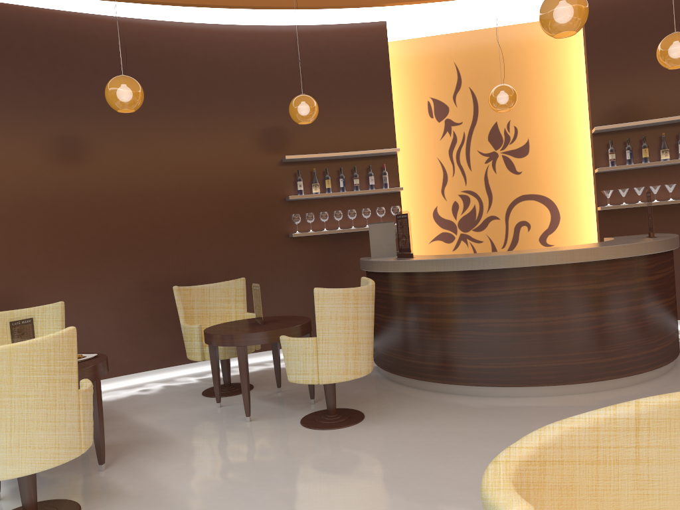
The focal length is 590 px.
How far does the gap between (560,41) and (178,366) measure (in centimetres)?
603

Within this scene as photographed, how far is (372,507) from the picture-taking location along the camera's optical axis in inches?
115

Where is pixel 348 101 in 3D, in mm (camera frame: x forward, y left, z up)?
(6897, -97, 1801)

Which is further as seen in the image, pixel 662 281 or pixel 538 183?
pixel 538 183

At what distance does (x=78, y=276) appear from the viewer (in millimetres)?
5856

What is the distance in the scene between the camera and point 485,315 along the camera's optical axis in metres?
4.51

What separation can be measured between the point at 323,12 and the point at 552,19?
359cm

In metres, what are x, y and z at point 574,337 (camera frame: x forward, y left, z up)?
(4.40, -1.75, -0.62)

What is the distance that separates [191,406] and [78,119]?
308 cm

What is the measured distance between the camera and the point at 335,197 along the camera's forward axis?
690 centimetres

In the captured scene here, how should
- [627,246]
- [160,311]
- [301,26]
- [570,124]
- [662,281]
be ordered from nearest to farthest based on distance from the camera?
[627,246] → [662,281] → [160,311] → [301,26] → [570,124]

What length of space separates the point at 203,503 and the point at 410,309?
238cm

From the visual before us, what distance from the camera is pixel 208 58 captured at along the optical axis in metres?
6.50

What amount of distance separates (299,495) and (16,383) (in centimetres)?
151

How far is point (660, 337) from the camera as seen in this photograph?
4668mm

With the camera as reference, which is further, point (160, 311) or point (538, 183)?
point (538, 183)

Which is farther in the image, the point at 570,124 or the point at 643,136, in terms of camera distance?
the point at 570,124

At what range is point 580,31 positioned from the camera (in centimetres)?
730

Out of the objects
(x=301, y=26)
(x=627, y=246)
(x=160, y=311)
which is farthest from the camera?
(x=301, y=26)

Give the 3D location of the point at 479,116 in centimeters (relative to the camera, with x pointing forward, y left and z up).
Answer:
(754, -178, 177)

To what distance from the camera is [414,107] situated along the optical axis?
7661 millimetres

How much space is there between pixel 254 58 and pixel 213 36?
0.50m

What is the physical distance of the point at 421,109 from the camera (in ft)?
25.1
